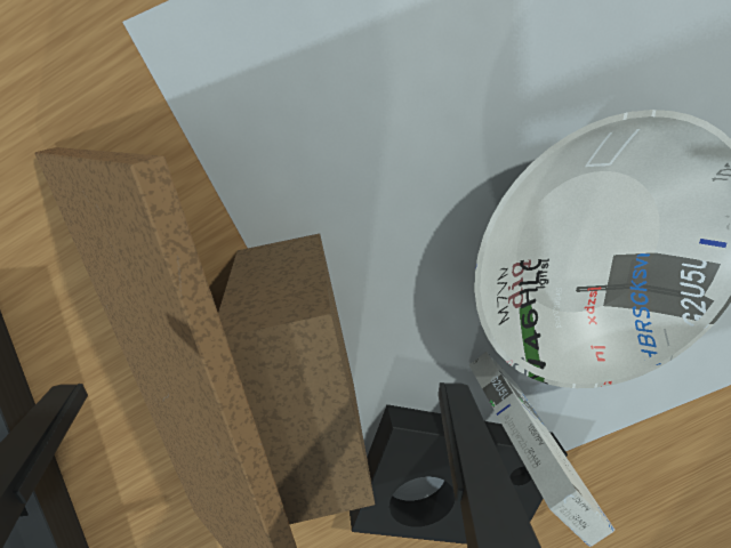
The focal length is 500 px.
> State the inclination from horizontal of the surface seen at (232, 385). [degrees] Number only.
36
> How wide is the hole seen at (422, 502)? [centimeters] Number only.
3.4
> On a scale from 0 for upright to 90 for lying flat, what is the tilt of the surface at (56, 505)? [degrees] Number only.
0
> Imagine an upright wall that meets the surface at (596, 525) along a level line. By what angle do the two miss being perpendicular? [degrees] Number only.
1
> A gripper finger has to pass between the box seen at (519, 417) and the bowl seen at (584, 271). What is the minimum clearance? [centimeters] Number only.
0.8
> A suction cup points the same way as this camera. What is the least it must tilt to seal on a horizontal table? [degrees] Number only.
24
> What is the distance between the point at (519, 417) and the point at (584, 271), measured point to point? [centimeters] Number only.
7.1
